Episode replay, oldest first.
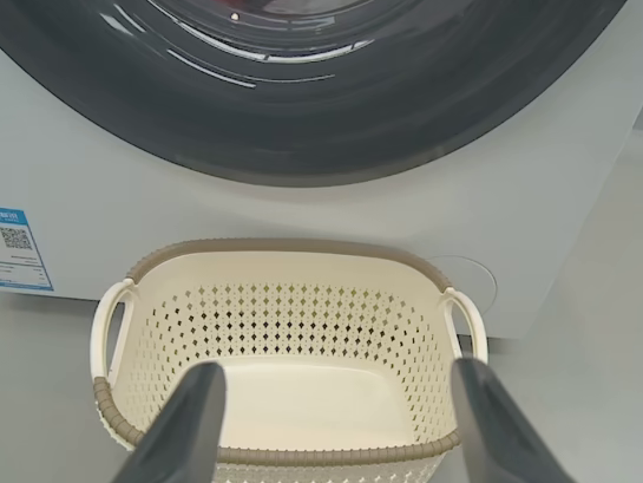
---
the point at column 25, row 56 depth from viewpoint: 42.3 centimetres
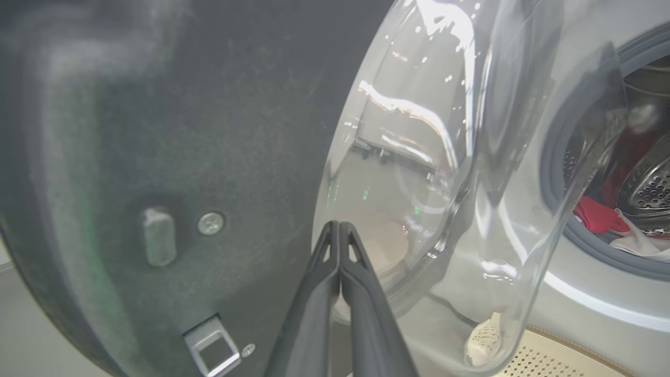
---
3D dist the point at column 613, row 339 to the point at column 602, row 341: 1.6 centimetres
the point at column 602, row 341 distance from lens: 38.8 centimetres
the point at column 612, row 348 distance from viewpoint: 38.3 centimetres
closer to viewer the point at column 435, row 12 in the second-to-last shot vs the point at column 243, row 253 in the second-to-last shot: the point at column 435, row 12 in the second-to-last shot
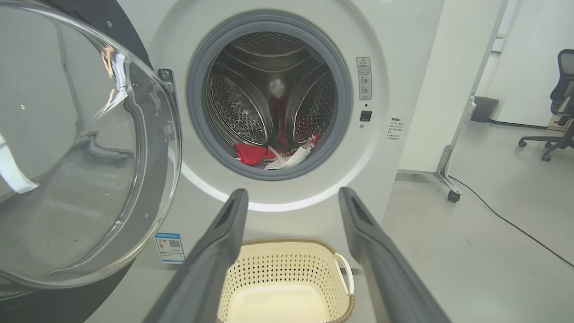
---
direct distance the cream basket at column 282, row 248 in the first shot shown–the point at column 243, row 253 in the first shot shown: 3.6 centimetres
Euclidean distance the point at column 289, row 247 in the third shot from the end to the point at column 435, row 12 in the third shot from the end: 23.0 centimetres
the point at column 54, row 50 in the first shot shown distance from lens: 42.1 centimetres
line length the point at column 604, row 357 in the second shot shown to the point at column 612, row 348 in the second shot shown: 2.0 centimetres
